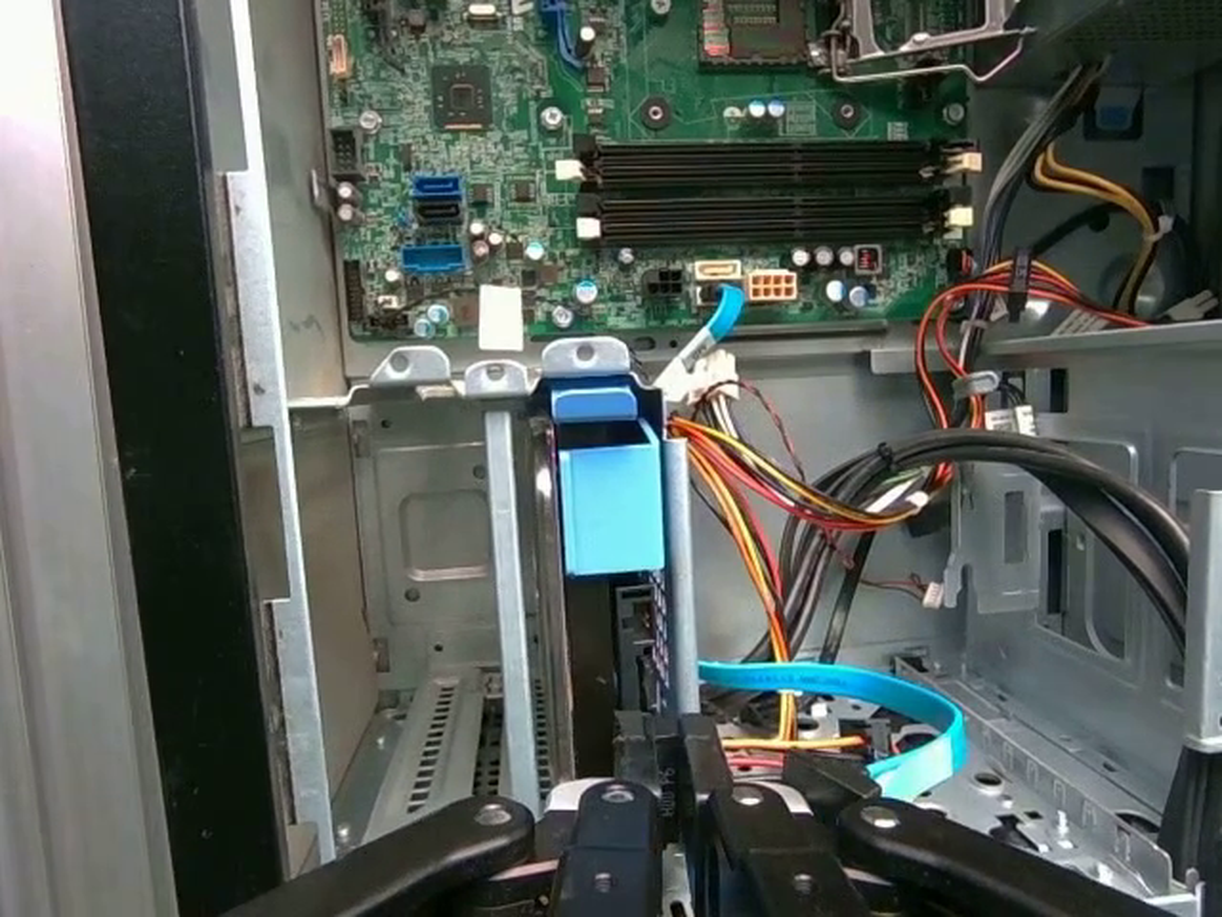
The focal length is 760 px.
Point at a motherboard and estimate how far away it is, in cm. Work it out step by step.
Position in the image: (604, 161)
Opposite edges: (331, 170), (974, 161)
Size in pixels = √((974 - 331)² + (170 - 161)²) = 643 px
Actual size ≈ 23.7 cm
Distance from the camera = focal length × actual size / size in pixels = 760 × 23.7 / 643 = 28.0 cm
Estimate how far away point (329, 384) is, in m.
0.266
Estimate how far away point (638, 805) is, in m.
0.112
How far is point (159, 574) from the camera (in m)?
0.129
